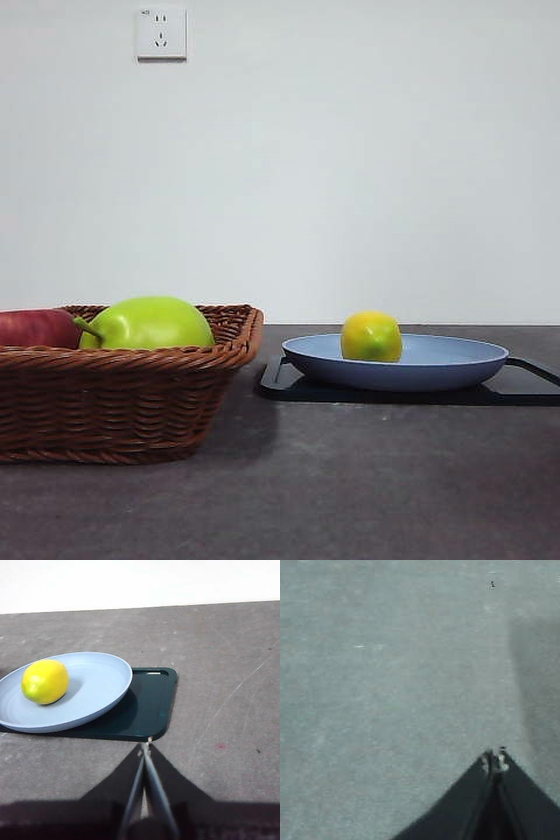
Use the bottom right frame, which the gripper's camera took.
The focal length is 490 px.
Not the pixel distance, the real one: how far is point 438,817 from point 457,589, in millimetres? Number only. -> 412
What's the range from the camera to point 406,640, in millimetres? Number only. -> 409
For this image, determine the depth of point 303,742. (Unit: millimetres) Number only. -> 319
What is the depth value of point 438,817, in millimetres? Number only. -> 95
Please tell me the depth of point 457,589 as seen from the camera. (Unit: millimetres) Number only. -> 484
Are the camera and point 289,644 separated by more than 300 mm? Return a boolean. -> True
